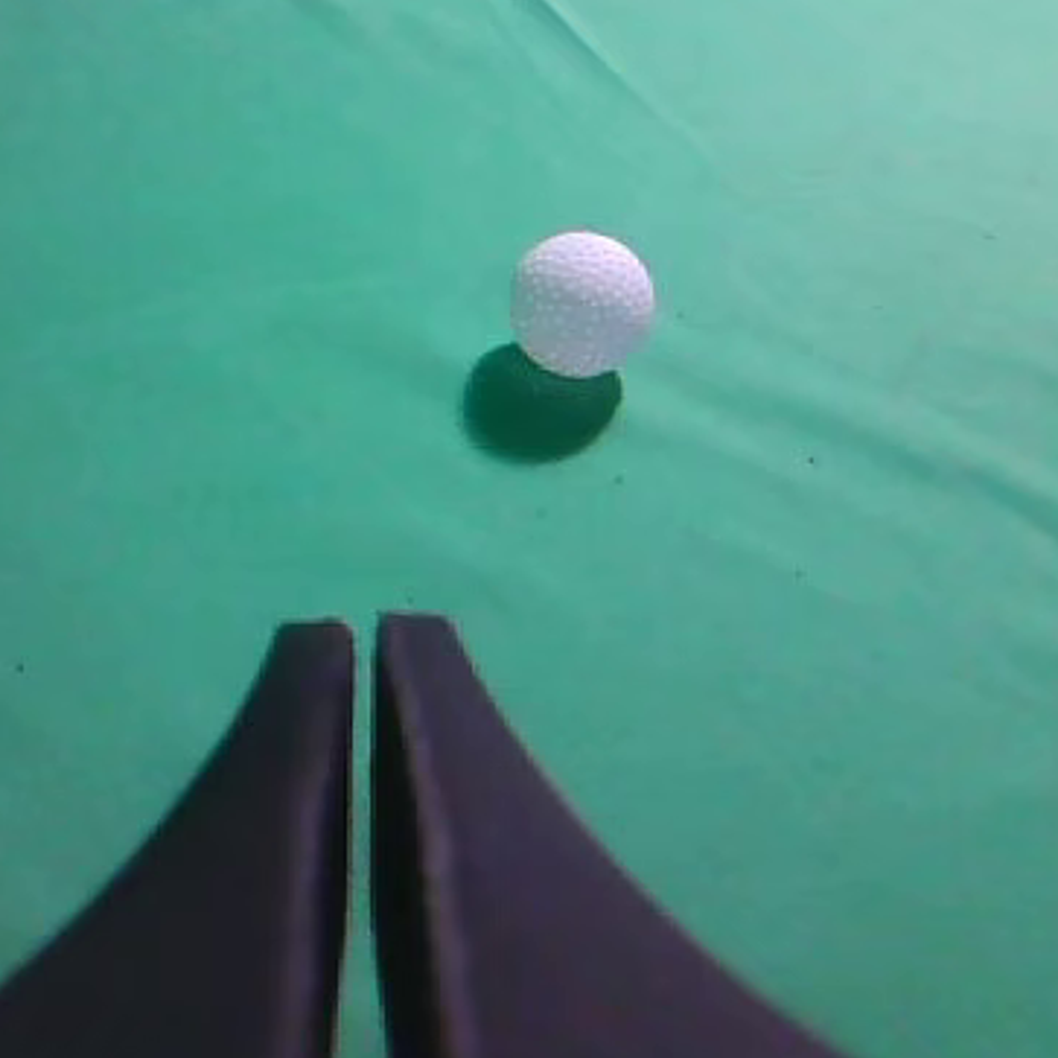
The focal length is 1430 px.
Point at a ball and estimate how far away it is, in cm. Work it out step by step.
Pixel: (584, 313)
Edges: (584, 234), (584, 377)
Size in pixels = 377 - 234 = 143 px
True size ≈ 3.8 cm
Distance from the camera = focal length · true size / size in pixels = 1430 · 3.8 / 143 = 38.0 cm
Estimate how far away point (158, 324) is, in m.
0.413
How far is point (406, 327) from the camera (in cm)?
41.5
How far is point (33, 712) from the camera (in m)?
0.313
